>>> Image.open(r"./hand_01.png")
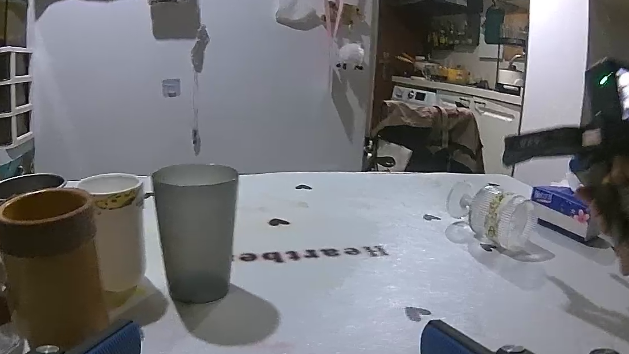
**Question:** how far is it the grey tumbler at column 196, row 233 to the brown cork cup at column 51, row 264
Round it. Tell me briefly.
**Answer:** Roughly 5 inches.

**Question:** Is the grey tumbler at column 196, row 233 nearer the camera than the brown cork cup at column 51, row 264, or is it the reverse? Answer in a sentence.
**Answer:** The brown cork cup is nearer the lens.

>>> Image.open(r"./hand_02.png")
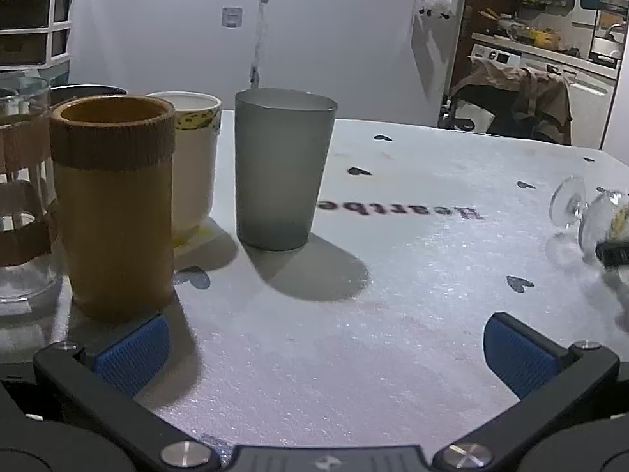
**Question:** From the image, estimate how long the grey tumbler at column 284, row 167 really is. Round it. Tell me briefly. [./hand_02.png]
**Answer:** Probably 5 inches.

